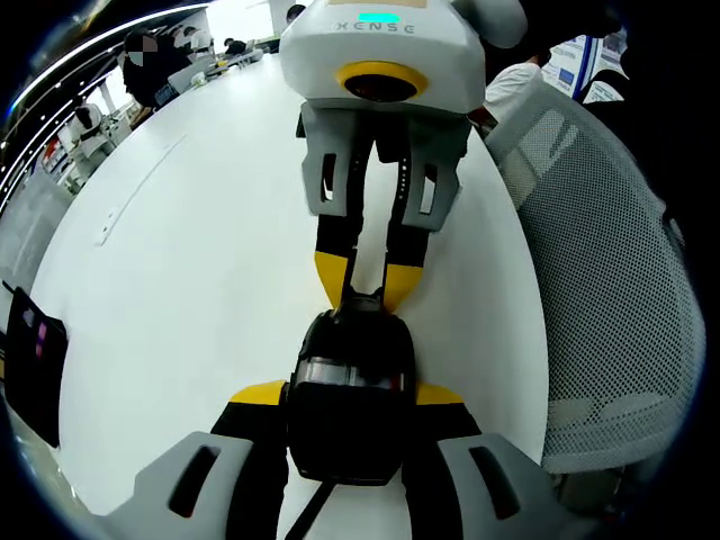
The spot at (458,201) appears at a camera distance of 22cm.
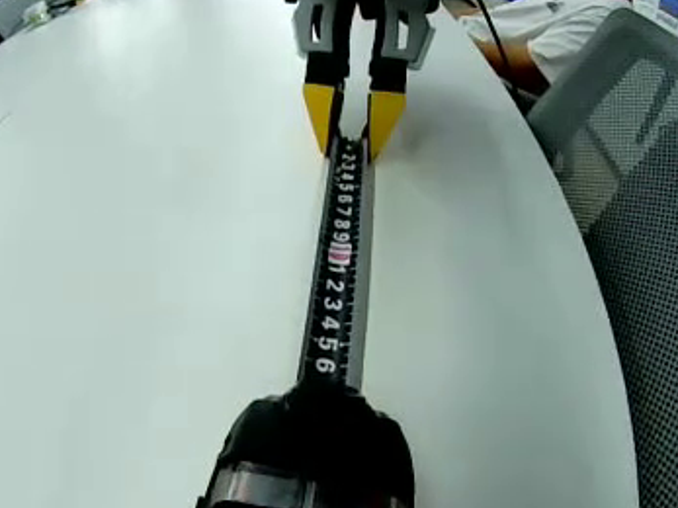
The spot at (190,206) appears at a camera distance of 24cm.
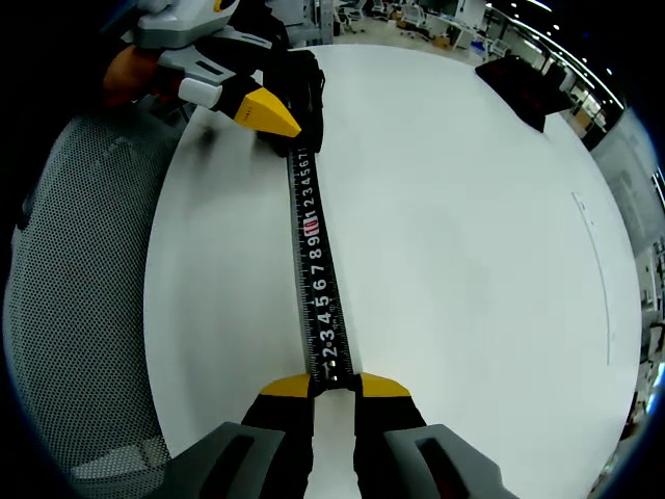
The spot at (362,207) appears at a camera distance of 16cm.
